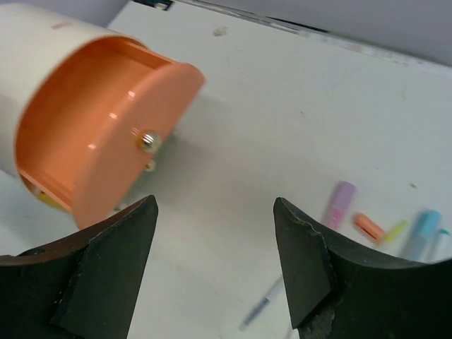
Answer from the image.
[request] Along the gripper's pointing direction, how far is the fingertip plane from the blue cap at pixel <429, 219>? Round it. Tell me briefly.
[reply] 11 cm.
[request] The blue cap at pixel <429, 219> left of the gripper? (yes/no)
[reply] No
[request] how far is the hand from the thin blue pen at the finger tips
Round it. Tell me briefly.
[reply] roughly 29 cm
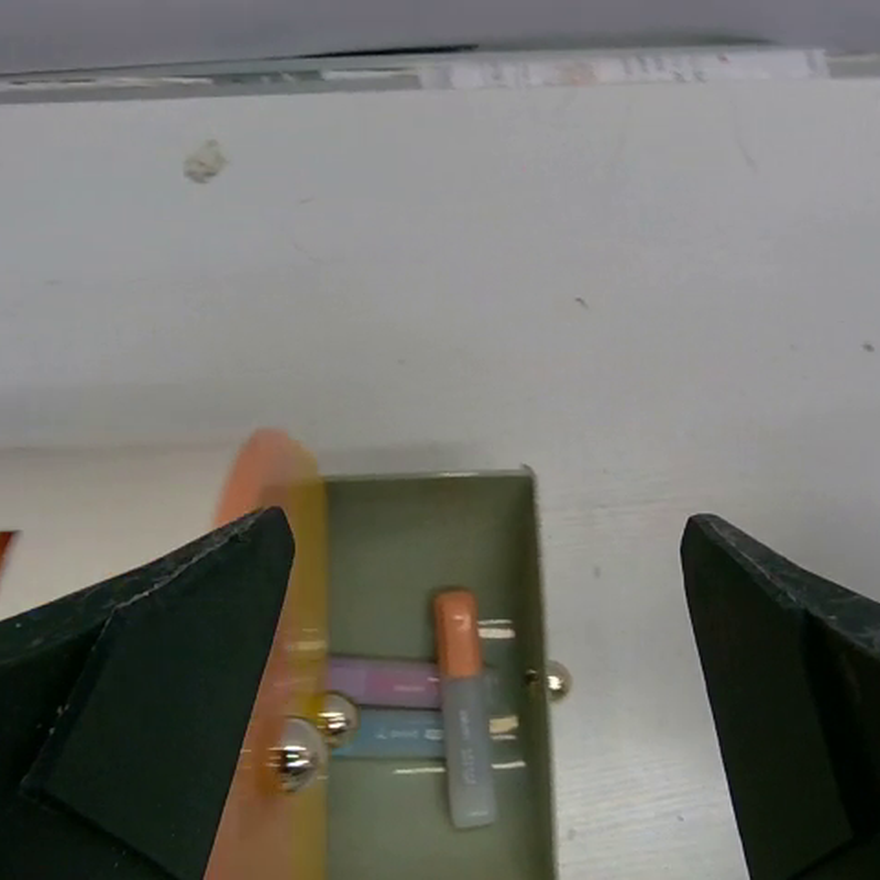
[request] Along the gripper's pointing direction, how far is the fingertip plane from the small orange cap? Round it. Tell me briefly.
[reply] 8 cm.
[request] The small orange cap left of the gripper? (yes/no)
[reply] Yes
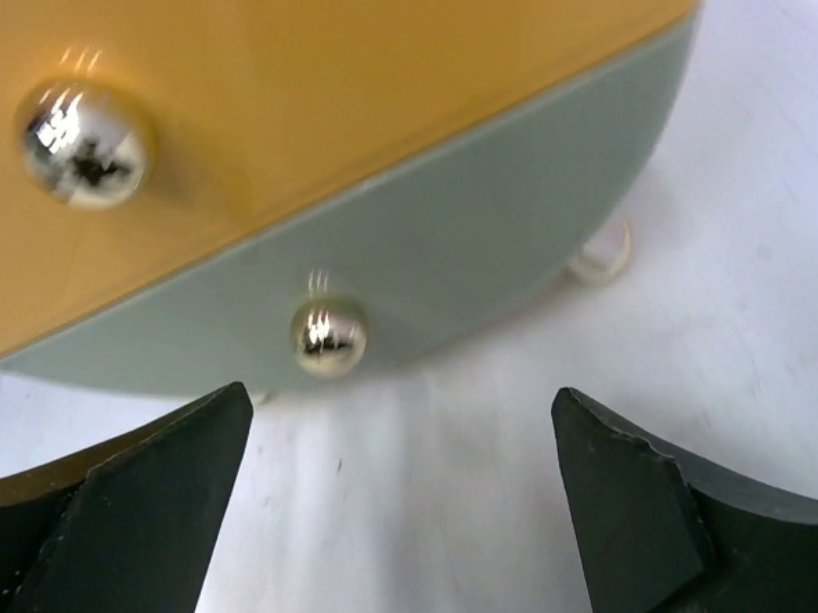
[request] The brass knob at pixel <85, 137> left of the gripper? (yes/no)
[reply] Yes
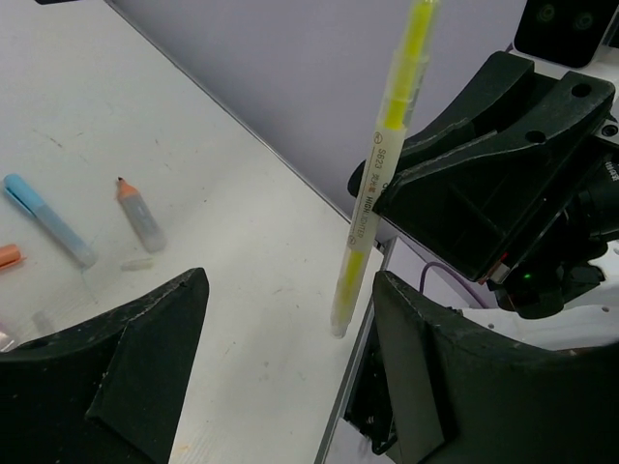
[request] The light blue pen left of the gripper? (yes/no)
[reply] Yes
